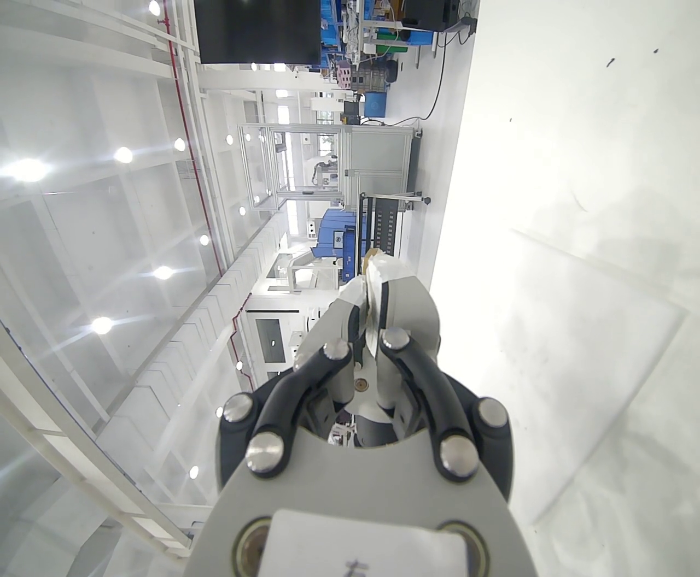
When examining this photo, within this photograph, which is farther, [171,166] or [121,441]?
[171,166]

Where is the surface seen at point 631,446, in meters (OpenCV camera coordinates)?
(0.216, 0.133, 0.182)

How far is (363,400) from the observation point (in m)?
0.211

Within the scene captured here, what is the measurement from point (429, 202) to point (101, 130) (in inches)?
145.33

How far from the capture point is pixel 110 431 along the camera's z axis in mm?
2499

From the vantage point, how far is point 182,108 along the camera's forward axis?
12.619 feet

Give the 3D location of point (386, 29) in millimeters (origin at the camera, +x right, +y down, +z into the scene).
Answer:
(327, -2404, 2445)

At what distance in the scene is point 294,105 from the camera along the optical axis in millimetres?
5066

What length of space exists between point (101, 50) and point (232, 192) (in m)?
2.662

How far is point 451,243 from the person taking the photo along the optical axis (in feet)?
1.662

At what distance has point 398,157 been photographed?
3.000 meters

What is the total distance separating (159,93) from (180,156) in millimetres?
854

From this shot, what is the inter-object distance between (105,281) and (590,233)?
13.069 ft

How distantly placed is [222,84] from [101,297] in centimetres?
365.8

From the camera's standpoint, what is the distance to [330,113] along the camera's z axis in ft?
16.205

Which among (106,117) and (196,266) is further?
(196,266)

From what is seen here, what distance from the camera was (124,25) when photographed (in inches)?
105.55

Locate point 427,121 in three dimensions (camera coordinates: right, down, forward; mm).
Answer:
(785, -1617, 2709)

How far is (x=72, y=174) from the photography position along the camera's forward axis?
242.2cm

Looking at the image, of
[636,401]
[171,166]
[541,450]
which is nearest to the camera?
[636,401]

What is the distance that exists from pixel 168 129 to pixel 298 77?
6.987 feet

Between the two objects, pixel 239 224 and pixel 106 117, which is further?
pixel 239 224

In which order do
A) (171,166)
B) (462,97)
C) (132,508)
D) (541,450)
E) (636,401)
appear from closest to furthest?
(636,401) < (541,450) < (462,97) < (132,508) < (171,166)
